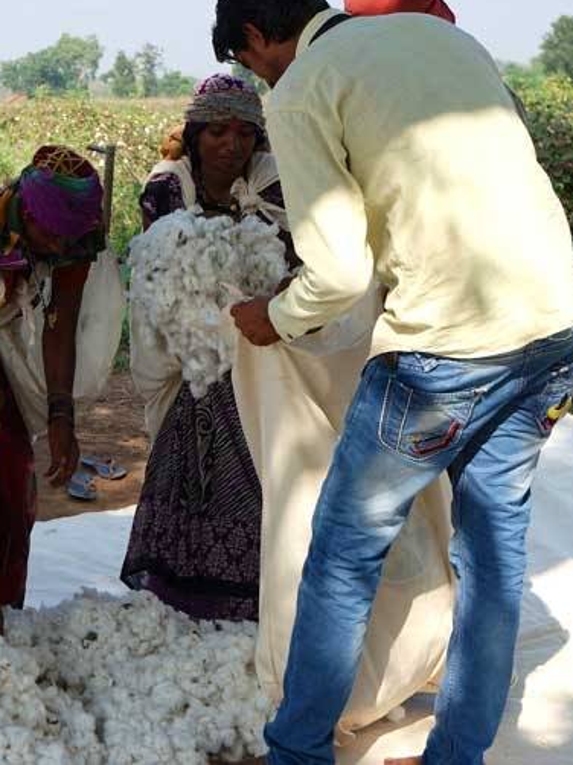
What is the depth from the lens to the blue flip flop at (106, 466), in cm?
513.3
